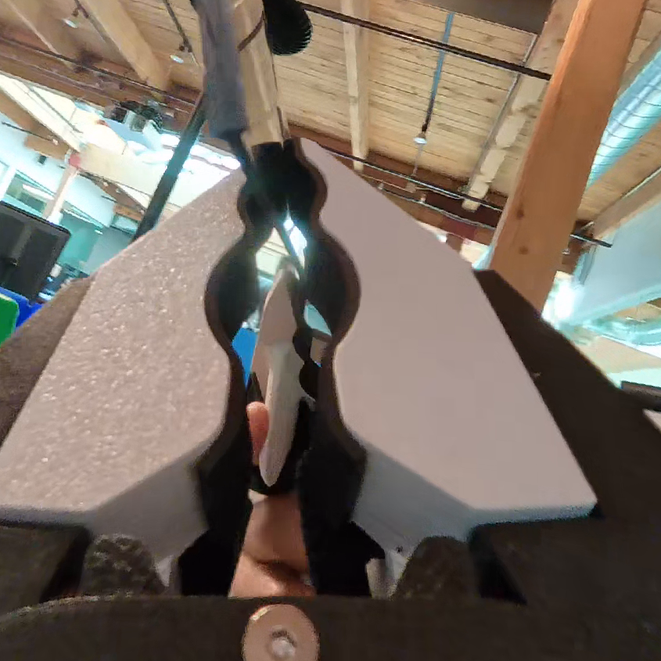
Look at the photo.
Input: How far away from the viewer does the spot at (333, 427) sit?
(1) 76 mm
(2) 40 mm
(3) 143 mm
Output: (1) 76 mm
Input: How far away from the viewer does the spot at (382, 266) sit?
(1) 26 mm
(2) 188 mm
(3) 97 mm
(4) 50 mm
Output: (3) 97 mm
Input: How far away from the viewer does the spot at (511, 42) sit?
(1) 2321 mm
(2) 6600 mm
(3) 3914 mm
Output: (3) 3914 mm
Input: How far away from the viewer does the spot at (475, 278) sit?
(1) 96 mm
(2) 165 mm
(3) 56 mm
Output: (1) 96 mm
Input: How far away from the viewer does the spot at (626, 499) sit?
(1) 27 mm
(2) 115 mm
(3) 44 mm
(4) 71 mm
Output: (4) 71 mm
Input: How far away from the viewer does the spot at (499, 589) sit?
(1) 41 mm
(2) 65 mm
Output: (2) 65 mm
